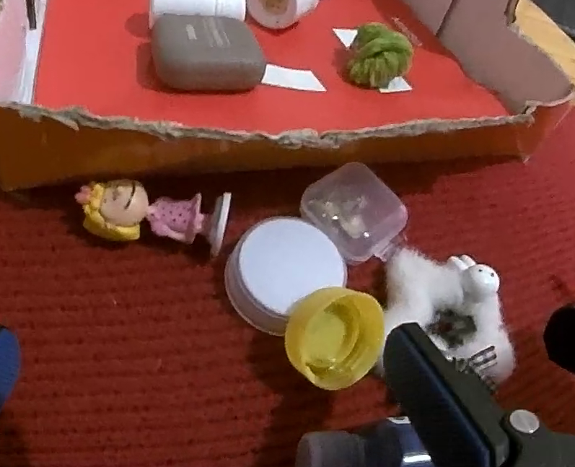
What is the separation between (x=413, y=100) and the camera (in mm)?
223

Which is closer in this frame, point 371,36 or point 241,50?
point 241,50

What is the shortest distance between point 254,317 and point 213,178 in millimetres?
58

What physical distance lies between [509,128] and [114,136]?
6.42 inches

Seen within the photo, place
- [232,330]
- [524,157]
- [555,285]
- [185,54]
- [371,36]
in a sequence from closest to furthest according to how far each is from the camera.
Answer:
[232,330], [185,54], [555,285], [371,36], [524,157]

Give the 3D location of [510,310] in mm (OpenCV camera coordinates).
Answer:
(99, 34, 175)

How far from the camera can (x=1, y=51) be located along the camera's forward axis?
0.401 feet

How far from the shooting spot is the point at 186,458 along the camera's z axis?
11.2cm

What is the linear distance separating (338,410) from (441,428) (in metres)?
0.053

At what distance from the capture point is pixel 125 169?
135 mm

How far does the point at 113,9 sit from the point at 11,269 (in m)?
0.165

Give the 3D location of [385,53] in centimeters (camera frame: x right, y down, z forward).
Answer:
(5.3, -9.0, 21.1)

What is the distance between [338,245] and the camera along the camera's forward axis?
0.154 m

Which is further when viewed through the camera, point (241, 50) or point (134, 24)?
point (134, 24)

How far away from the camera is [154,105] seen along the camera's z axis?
172mm

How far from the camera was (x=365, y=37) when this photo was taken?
0.219 m

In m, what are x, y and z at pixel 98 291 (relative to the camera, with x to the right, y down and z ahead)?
(-0.059, 0.019, 0.130)

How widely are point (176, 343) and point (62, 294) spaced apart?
4.0 centimetres

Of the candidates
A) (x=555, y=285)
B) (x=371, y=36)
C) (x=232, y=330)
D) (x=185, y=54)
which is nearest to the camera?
(x=232, y=330)

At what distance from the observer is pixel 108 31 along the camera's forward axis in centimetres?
19.7

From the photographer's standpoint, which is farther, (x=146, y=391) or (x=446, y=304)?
(x=446, y=304)

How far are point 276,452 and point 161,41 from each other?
165 mm

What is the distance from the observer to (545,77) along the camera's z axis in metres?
0.217
